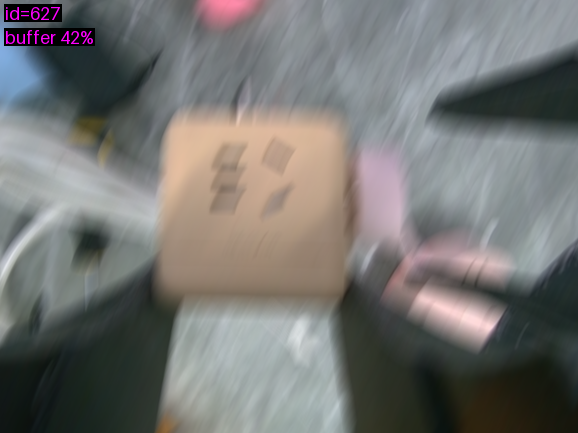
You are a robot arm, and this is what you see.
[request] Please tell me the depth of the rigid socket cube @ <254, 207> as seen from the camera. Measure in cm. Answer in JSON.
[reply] {"answer_cm": 11.2}
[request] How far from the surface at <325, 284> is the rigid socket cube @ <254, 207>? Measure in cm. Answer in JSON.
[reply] {"answer_cm": 3.0}
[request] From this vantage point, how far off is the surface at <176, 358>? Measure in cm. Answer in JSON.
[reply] {"answer_cm": 28.5}
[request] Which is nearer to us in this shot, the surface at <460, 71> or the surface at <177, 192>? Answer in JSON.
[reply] {"answer": "surface at <177, 192>"}
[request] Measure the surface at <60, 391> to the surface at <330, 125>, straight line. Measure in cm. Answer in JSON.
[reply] {"answer_cm": 9.4}
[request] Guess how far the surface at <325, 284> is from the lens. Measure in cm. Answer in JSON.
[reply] {"answer_cm": 11.1}
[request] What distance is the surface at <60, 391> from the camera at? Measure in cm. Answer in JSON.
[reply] {"answer_cm": 6.0}
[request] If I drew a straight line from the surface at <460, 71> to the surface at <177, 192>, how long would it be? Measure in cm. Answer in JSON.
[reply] {"answer_cm": 25.8}
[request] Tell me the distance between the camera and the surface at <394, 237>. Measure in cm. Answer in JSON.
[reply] {"answer_cm": 12.8}
